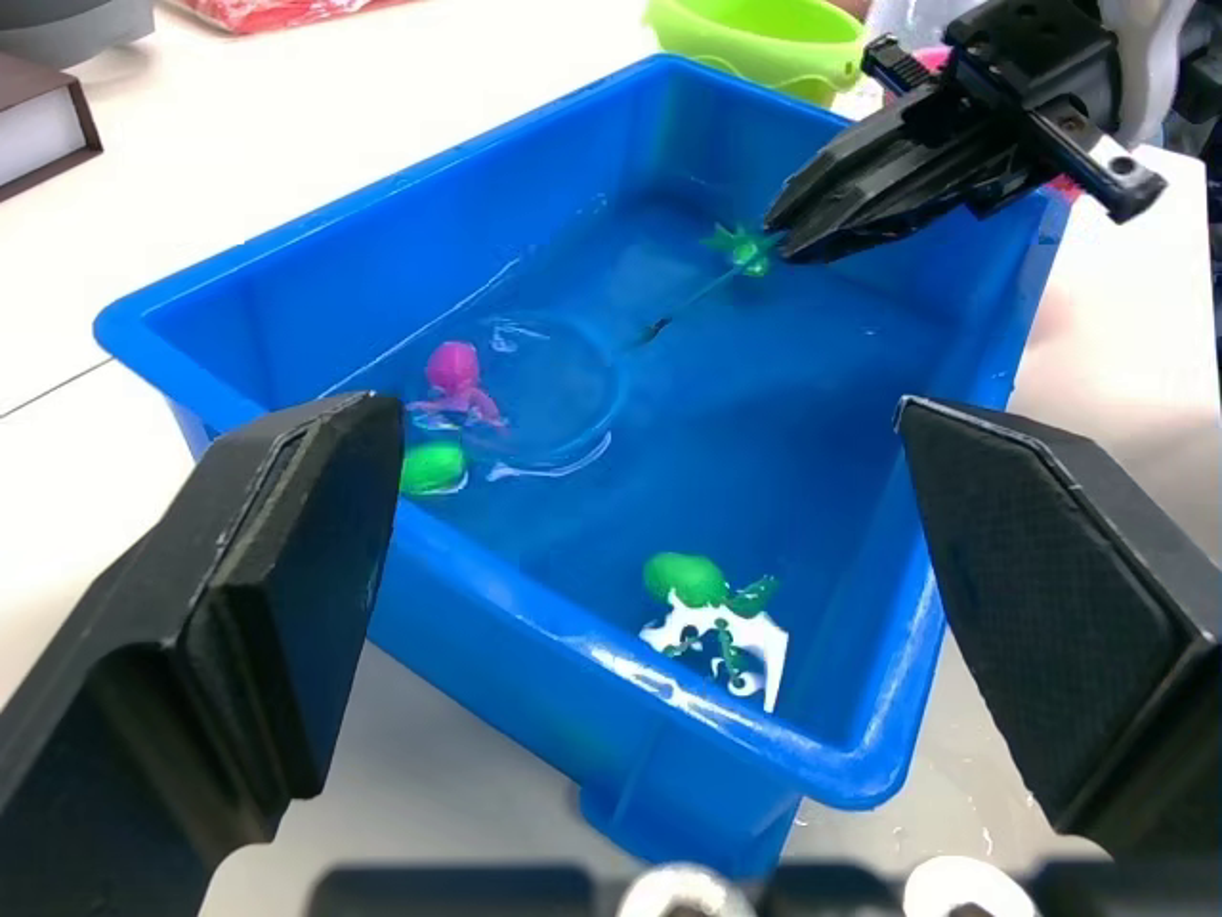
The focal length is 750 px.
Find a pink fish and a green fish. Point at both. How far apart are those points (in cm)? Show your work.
Pink fish: at (455, 373), depth ≈ 24.2 cm
Green fish: at (434, 469), depth ≈ 21.3 cm
Offset in the image plane ≈ 3.0 cm
Depth offset = 24.2 − 21.3 = 2.9 cm
Total distance = √(offset in the image plane² + depth offset²) = √(3.0² + 2.9²) = 4.2 cm
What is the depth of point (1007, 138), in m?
0.216
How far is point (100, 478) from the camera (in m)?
0.216
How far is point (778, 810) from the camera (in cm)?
14.0
